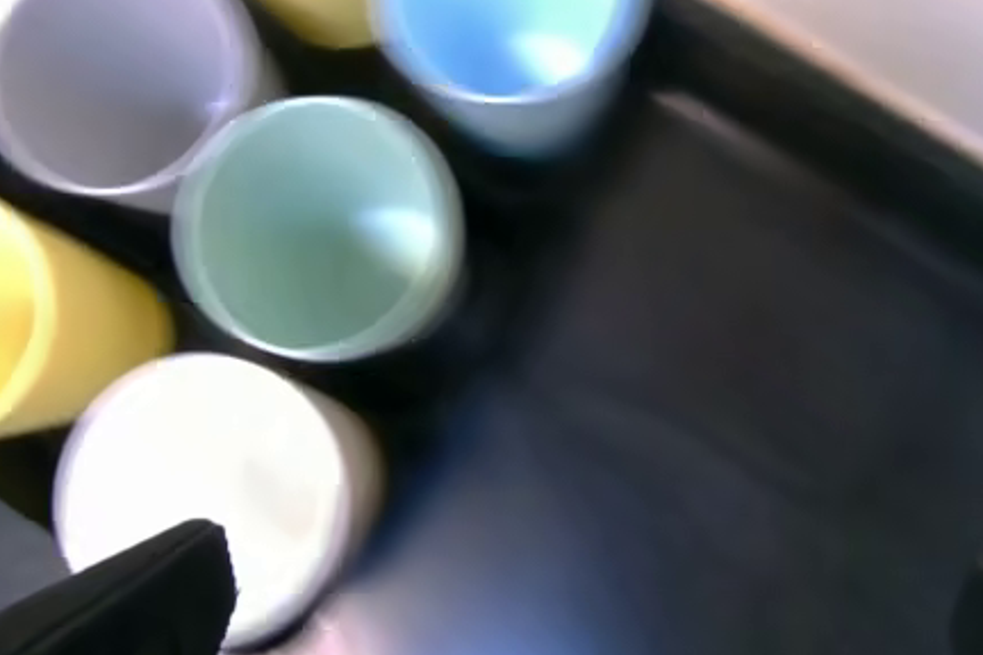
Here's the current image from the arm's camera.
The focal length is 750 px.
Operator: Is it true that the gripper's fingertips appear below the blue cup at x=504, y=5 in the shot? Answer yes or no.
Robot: yes
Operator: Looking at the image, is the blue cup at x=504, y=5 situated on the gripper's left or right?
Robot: left
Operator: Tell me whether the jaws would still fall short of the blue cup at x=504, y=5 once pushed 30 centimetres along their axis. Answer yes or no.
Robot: no
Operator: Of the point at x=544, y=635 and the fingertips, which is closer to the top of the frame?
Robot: the fingertips
